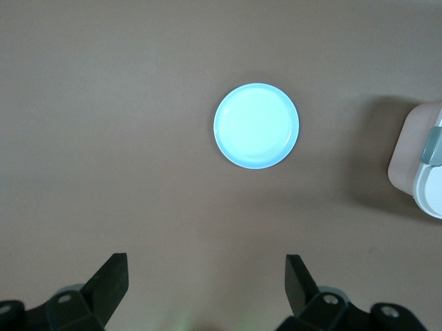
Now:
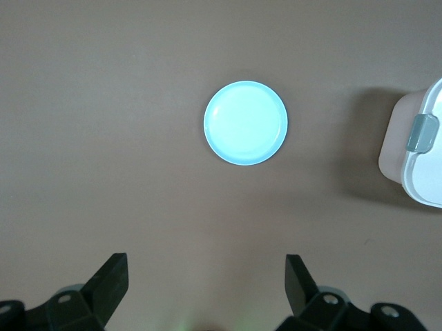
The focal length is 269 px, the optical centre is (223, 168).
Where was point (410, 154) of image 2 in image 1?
[424, 166]
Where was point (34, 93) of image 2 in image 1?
[41, 85]
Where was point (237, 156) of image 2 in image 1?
[245, 159]
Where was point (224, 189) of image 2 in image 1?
[230, 191]
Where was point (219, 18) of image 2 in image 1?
[234, 18]
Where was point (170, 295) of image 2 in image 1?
[170, 296]
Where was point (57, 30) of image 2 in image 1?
[67, 22]
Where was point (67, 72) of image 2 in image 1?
[75, 65]
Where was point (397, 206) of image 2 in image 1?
[403, 216]
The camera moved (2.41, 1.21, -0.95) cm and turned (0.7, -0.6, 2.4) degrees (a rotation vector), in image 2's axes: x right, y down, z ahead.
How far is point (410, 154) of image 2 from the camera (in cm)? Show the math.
Match in image 1: (424, 166)
Lens distortion: small
With the camera's turn undone = (424, 166) rotated by (-0.7, 0.6, -2.4) degrees = (428, 161)
Parallax in x = 428 - 410 = 18 px
Pixels from centre = 428 - 223 = 205 px
Depth = (focal length * move right - pixels from centre * move ahead) / parallax = (269 * 2.41 - 205 * (-0.95)) / 18 = (648.29 - (-194.75)) / 18 = 843.04 / 18 = 46.8 cm
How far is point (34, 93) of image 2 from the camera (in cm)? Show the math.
Match in image 1: (41, 85)
Lens distortion: small
With the camera's turn undone = (41, 85) rotated by (-0.7, 0.6, -2.4) degrees = (43, 97)
Parallax in x = 43 - 34 = 9 px, too small to triangulate
Depth by eye ~ 61.7 cm
